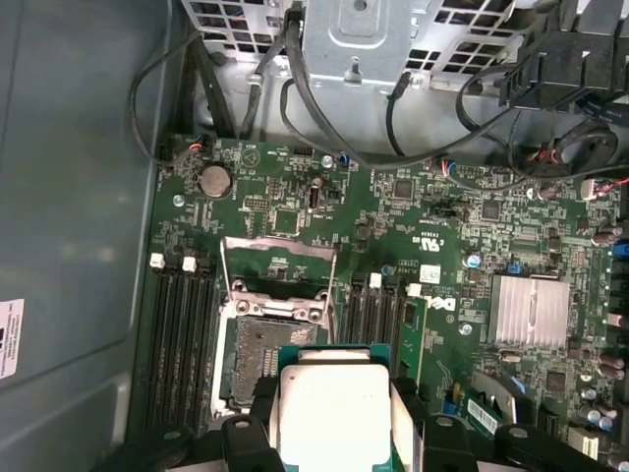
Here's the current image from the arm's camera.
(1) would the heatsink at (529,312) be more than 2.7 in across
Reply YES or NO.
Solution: NO
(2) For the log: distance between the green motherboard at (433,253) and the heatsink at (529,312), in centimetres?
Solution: Roughly 6.8 cm
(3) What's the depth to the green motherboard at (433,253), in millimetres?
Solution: Roughly 254 mm
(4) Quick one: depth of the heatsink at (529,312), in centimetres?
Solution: Roughly 24.0 cm
